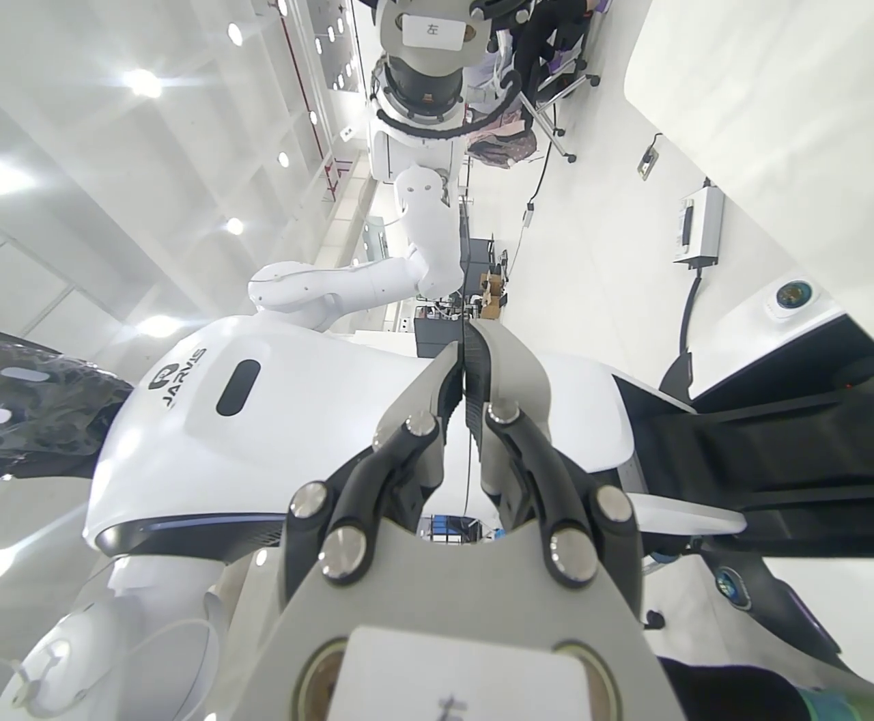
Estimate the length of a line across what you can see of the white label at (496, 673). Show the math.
Physical size ≈ 3.7 cm
Edges: (340, 673), (584, 673)
Size in the image = 584 − 340 = 244 px
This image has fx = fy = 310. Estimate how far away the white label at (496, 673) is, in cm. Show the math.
Distance from the camera = focal length × physical size / size in the image = 310 × 3.7 / 244 = 4.7 cm
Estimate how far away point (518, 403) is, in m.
0.094
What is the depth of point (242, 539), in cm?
33.3
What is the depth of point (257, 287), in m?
0.491
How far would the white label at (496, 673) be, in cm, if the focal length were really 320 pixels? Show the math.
Distance from the camera = focal length × physical size / size in the image = 320 × 3.7 / 244 = 4.9 cm
